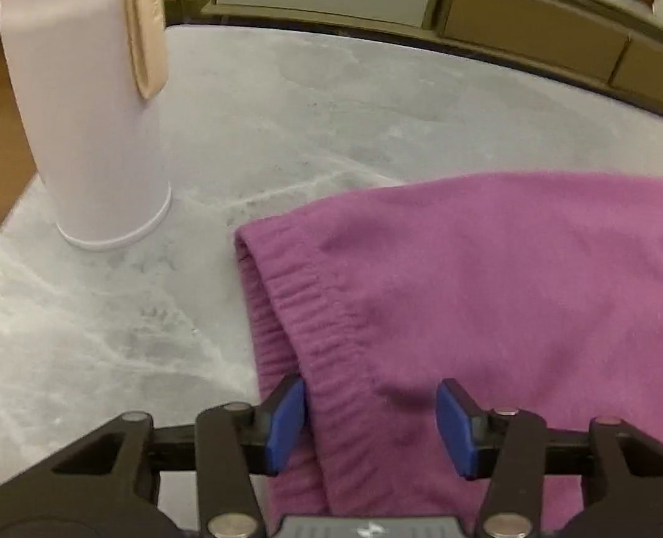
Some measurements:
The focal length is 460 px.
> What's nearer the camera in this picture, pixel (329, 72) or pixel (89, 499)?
Pixel (89, 499).
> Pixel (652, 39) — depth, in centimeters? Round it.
111cm.
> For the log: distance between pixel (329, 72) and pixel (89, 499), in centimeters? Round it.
37cm.
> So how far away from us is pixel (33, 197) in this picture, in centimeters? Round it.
24cm.
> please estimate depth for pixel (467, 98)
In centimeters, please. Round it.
37cm.
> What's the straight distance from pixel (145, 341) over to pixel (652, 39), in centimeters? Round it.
165cm.
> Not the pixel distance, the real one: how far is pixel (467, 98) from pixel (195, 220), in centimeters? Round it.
26cm.
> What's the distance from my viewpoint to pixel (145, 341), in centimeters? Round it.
20cm.
